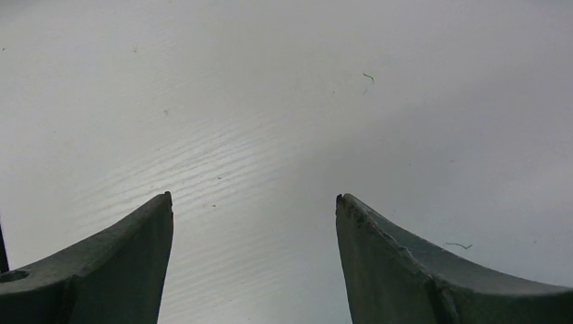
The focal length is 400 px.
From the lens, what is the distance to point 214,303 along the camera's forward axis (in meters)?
0.273

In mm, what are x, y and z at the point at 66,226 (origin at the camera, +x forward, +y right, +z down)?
(289, -166, 49)

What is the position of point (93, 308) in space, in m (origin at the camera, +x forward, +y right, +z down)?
(0.075, -0.037, 0.028)

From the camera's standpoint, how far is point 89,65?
1.059 feet

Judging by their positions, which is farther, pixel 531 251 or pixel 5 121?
pixel 5 121

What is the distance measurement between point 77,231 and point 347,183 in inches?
7.99

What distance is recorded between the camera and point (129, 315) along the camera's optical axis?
0.096 m

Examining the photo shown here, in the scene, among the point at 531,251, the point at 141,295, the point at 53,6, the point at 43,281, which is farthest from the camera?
the point at 53,6

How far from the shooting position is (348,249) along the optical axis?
129 millimetres

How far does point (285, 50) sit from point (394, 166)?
12.4 cm

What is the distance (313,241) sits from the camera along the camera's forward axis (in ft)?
0.921

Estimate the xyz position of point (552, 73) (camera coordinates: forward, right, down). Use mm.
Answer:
(305, 195, -65)

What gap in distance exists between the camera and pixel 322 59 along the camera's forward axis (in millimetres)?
315

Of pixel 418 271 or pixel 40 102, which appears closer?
pixel 418 271

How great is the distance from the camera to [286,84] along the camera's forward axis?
31.1 cm

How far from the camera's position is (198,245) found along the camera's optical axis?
0.928 ft

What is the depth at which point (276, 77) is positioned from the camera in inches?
12.33

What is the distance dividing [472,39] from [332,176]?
15.3cm

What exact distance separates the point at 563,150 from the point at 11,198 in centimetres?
40.9

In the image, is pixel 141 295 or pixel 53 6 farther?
pixel 53 6

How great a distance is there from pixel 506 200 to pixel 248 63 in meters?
0.211

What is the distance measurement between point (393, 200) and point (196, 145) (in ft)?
0.490

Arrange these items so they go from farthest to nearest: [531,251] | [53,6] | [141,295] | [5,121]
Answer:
1. [53,6]
2. [5,121]
3. [531,251]
4. [141,295]
